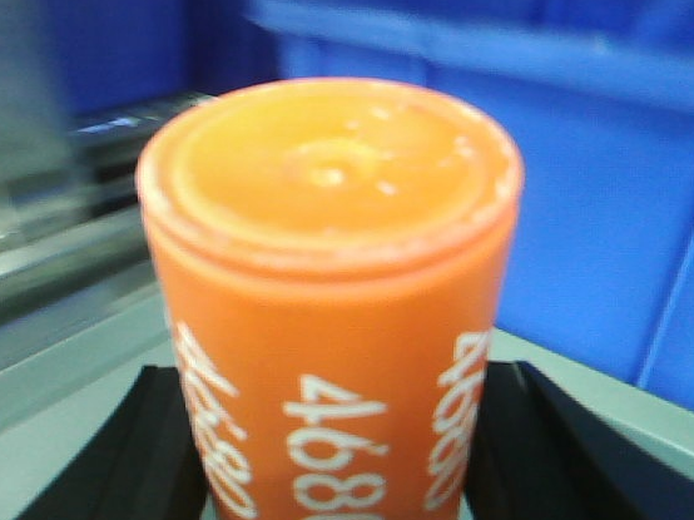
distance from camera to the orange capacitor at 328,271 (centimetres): 6.1
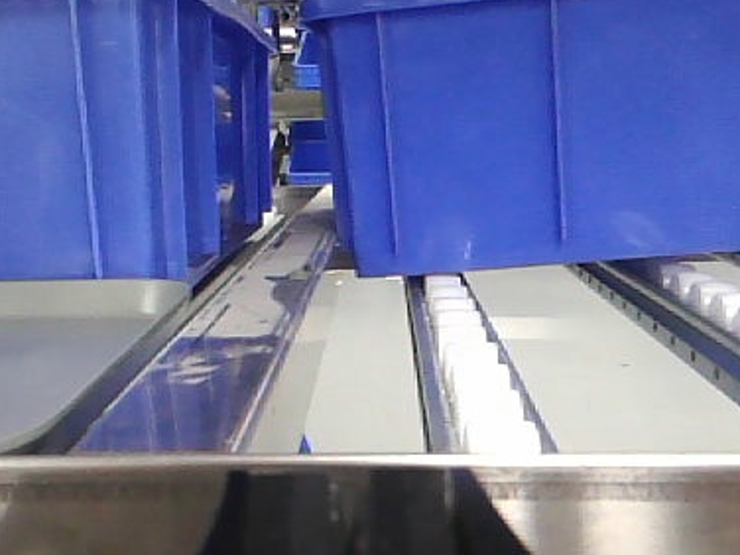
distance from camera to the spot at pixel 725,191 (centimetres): 59.0
